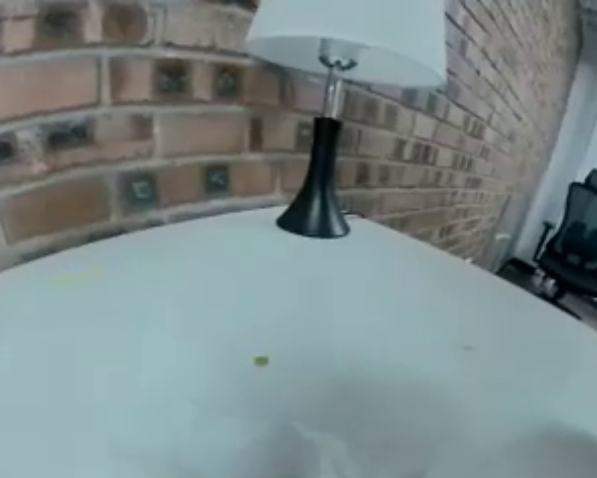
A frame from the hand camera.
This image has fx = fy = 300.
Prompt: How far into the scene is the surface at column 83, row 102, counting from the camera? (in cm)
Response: Estimated at 28.4 cm.

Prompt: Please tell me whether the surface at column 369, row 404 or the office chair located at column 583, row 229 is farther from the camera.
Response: I'd go with the office chair located at column 583, row 229.

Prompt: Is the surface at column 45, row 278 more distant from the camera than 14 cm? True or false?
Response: true

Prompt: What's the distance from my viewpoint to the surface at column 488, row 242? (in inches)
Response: I'd estimate 66.1 in.

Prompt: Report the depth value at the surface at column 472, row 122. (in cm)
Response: Looks like 92.1 cm.

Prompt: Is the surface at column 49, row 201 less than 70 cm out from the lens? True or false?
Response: true

